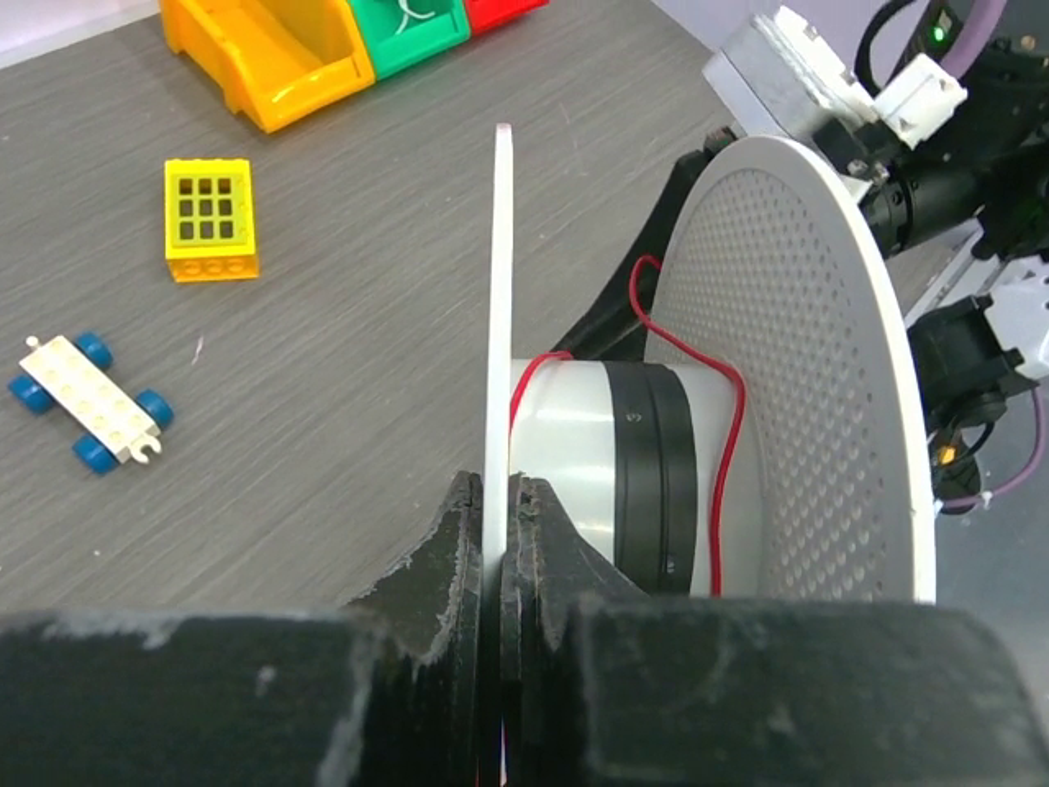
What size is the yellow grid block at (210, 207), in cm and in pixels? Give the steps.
True span ≈ 10.0 cm
Edges: (209, 160), (212, 281)
Apparent span = √((212 − 209)² + (281 − 160)²) = 121 px
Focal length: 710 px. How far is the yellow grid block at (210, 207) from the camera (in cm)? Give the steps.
Distance = focal length × true span / apparent span = 710 × 10.0 / 121 = 58.7 cm
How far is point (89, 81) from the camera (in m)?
0.62
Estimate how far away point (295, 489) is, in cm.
50.3
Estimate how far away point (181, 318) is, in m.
0.54
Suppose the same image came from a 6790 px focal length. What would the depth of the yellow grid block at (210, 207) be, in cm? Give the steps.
Distance = focal length × true span / apparent span = 6790 × 10.0 / 121 = 561.2 cm
